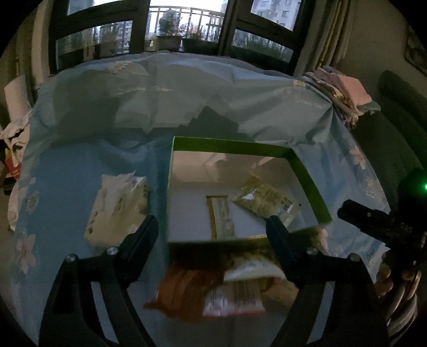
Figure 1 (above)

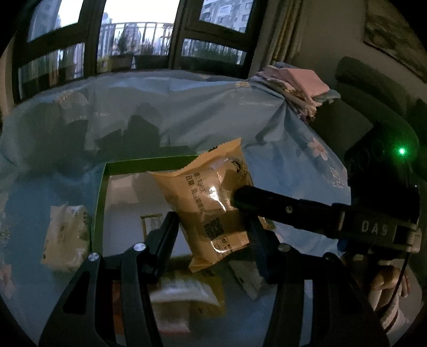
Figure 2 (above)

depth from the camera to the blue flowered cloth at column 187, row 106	45.4cm
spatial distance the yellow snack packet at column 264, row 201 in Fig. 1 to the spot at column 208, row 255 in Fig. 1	15.1cm
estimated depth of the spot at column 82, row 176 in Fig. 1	26.9cm
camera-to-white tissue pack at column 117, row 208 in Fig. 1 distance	19.1cm
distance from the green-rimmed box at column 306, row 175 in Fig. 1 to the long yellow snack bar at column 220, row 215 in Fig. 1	19.4cm
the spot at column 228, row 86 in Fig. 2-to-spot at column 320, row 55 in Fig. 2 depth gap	26.8cm
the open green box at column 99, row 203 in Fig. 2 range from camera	21.7cm
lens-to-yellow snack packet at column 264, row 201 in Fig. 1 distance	29.6cm
